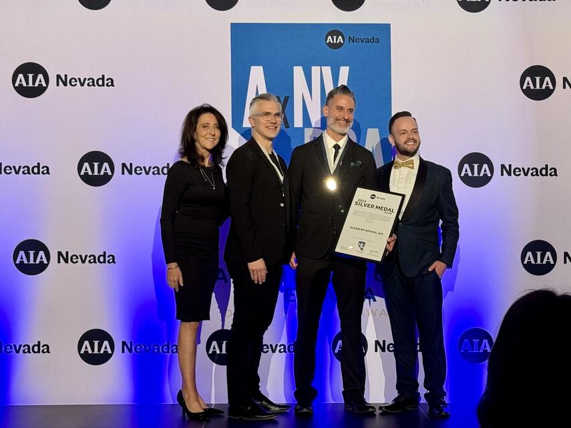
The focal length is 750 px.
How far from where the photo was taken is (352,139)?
4861 mm

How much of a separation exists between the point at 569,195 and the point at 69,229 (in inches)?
129

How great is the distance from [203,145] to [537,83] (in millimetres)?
2265

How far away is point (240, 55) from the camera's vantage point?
490 centimetres

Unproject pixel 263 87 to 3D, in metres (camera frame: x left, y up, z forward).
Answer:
(0.14, 0.83, 4.89)

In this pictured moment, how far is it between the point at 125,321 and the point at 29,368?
26.5 inches

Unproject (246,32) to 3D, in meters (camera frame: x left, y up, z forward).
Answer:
(0.26, 1.19, 4.90)

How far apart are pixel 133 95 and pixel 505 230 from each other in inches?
101

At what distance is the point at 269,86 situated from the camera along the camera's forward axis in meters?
4.88

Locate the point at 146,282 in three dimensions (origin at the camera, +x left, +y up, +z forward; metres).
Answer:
(0.89, -0.44, 4.86)

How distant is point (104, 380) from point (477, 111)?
2.98 meters

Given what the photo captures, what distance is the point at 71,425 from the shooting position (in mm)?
4120

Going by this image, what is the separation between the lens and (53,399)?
4.82 metres

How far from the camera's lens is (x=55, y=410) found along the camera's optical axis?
4611mm

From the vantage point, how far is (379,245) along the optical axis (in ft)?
13.5

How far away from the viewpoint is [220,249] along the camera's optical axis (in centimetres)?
488

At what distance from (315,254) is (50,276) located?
1.82 meters

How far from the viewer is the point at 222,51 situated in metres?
4.89
